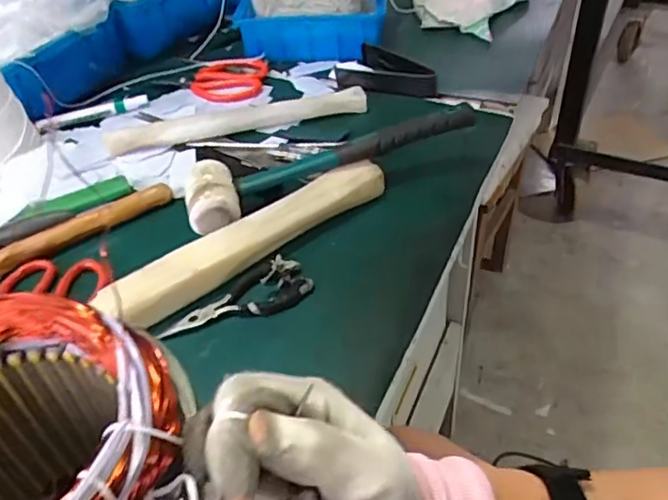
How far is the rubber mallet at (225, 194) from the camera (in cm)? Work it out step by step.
Edge pixels: (188, 223), (470, 107)
Physical size across the view ≈ 30.4 cm
Size in the image = √((470 − 188)² + (223 − 107)²) = 305 px
Focal length ≈ 590 px
Distance from the camera = focal length × physical size ÷ size in the image = 590 × 30.4 ÷ 305 = 58.8 cm
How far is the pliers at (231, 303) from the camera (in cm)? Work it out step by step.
Edge pixels: (161, 340), (283, 257)
Physical size across the view ≈ 12.2 cm
Size in the image = √((283 − 161)² + (340 − 257)²) = 148 px
Distance from the camera = focal length × physical size ÷ size in the image = 590 × 12.2 ÷ 148 = 48.6 cm
